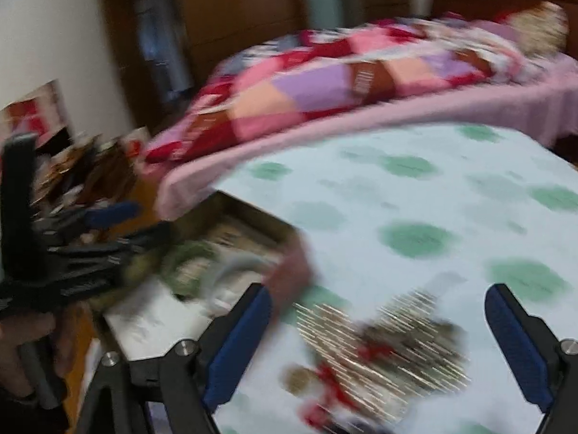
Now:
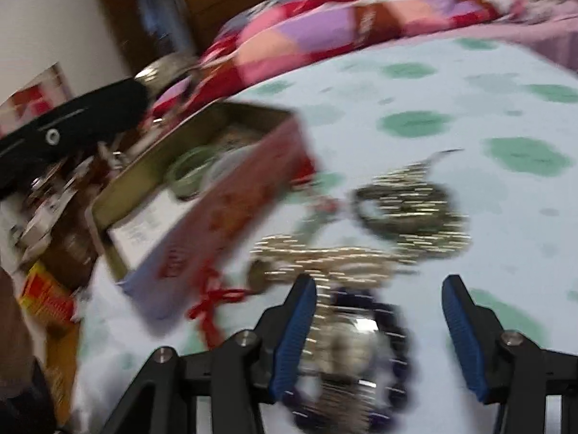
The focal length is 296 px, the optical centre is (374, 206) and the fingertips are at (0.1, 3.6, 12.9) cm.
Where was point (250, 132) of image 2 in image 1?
[249, 230]
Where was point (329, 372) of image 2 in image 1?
out of view
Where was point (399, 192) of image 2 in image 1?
[407, 331]
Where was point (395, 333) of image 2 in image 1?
out of view
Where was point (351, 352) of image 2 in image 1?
out of view
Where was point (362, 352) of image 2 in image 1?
out of view
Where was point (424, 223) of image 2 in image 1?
[430, 366]
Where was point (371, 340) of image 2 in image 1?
out of view
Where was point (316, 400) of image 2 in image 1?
out of view
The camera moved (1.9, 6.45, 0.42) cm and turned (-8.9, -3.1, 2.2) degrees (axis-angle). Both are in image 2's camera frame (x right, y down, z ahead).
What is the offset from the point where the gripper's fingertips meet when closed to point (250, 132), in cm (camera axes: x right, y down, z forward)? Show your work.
Same point in image 1: (249, 230)
Lens distortion: too large to triangulate
Depth by eye: about 29.9 cm
Right of the camera: about -13.8 cm
Down from the camera: about -8.2 cm
From the fingertips = (right, down, depth) - fingertips = (-13.8, -8.2, 29.9) - (0.1, 3.6, 12.9) = (-13.9, -11.8, 17.0) cm
Would closing now pinch that exact spot? no
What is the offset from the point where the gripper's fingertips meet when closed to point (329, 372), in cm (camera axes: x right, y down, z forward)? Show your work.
Same point in image 1: out of view, so can't triangulate
Depth by eye: about 12.4 cm
Right of the camera: about -2.2 cm
Down from the camera: about 7.9 cm
From the fingertips = (right, down, depth) - fingertips = (-2.2, 7.9, 12.4) - (0.1, 3.6, 12.9) = (-2.3, 4.3, -0.5) cm
Would closing now pinch that exact spot? no
